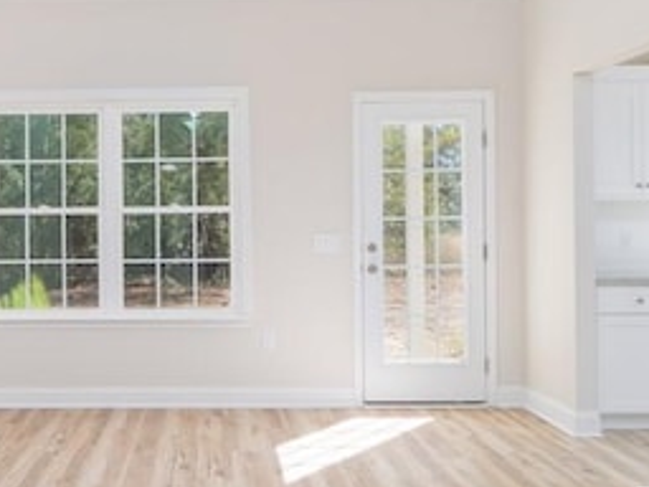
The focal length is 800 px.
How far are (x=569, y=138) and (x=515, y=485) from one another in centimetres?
220

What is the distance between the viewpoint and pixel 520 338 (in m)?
6.00

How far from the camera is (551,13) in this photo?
5.49 m

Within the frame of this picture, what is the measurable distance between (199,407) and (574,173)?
2.90 metres

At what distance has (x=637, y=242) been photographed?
6097 mm

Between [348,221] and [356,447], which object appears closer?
[356,447]

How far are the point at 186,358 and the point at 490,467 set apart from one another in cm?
222

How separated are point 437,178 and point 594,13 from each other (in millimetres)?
1511

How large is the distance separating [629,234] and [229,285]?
9.29 ft

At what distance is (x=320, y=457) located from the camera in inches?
180

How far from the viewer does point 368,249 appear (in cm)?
583

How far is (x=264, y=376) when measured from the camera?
5741 mm

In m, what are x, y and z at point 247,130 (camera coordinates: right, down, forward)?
(-0.57, -0.81, 5.69)

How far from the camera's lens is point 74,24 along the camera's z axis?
5.52 m

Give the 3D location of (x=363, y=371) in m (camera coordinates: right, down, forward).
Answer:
(0.24, 0.90, 5.84)

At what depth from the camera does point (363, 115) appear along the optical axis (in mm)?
5816

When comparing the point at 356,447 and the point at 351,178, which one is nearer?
the point at 356,447

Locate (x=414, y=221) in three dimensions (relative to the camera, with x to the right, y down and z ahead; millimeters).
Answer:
(600, -158, 5895)

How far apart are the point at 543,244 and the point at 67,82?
11.4 ft

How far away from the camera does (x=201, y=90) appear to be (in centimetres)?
566
